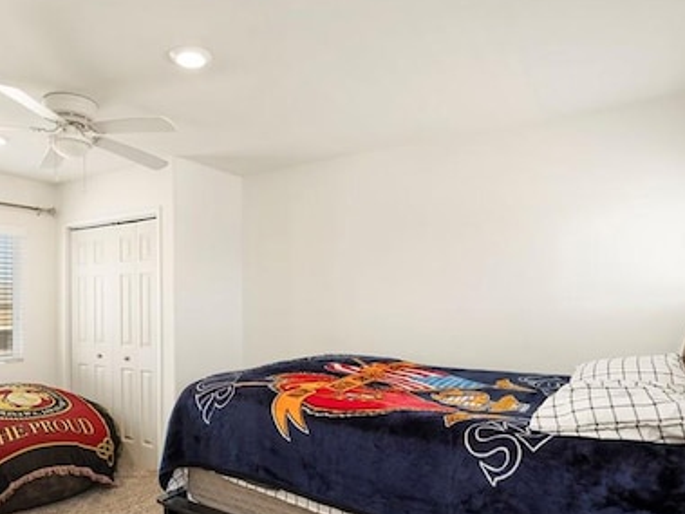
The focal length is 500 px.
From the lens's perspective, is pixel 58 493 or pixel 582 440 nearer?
pixel 582 440

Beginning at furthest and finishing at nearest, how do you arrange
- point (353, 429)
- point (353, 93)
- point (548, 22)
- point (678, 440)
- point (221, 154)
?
point (221, 154) > point (353, 93) > point (548, 22) > point (353, 429) > point (678, 440)

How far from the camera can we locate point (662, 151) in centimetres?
307

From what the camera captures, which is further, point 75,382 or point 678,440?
point 75,382

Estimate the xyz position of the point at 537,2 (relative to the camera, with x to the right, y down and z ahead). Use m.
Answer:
(0.73, -0.96, 2.10)

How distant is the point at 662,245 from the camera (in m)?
3.03

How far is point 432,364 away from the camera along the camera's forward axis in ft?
11.8

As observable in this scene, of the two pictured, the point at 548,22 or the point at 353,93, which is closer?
the point at 548,22

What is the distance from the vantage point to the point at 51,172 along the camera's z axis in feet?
13.7

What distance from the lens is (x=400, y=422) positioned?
71.8 inches

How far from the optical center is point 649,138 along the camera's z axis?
311 centimetres

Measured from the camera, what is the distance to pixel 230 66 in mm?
2441

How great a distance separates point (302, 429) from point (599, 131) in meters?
2.55

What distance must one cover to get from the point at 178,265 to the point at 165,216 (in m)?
0.40

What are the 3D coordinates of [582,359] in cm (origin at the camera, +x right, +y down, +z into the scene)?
(143, 63, 314)

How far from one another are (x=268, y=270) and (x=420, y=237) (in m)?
1.37

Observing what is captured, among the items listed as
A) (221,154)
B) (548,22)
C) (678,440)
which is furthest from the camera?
(221,154)

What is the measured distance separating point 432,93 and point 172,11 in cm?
148

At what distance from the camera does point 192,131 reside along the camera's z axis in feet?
10.8

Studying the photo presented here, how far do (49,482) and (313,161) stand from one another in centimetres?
305

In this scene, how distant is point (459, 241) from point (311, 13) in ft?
6.49

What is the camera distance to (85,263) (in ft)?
14.3

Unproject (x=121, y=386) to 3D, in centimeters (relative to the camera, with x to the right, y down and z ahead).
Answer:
(-193, 113, 406)
